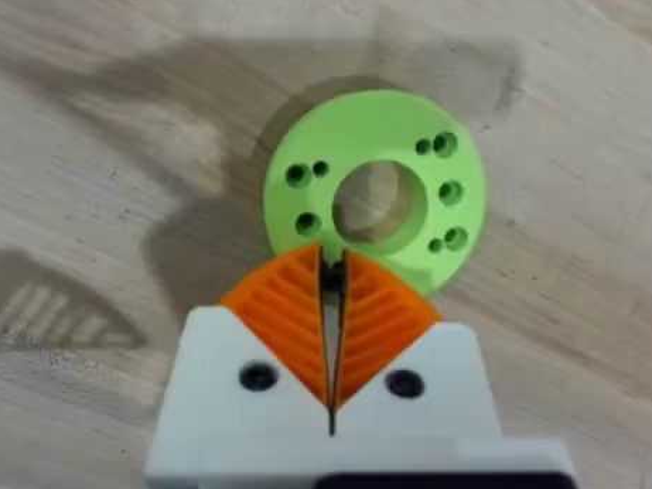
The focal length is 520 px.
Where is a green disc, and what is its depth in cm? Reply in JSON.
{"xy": [365, 126], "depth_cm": 19.2}
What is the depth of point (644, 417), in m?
0.272
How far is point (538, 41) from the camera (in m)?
0.212
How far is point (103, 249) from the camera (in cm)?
20.6
